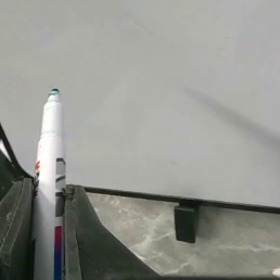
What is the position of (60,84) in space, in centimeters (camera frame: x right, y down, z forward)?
(-4.8, -3.3, 27.7)

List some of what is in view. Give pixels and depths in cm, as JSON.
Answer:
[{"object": "slim white marker", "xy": [50, 148], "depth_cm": 15.4}]

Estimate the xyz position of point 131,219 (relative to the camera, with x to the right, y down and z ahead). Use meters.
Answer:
(-0.007, 0.059, 0.352)

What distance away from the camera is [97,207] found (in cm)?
36.0

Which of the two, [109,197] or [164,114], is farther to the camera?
[109,197]

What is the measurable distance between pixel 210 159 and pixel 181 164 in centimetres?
1.9

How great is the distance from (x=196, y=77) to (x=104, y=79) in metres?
0.051

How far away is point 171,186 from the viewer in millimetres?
316

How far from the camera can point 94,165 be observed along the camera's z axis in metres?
0.322

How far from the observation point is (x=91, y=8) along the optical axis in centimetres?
23.8

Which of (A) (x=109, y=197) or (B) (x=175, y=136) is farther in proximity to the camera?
(A) (x=109, y=197)

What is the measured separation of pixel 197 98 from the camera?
260 millimetres

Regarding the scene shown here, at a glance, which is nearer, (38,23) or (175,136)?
(38,23)

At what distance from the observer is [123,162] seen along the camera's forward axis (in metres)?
0.312

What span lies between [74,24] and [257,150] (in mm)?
123

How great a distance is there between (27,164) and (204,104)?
145 mm

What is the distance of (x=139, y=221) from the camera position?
350 millimetres

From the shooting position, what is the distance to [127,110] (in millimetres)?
280
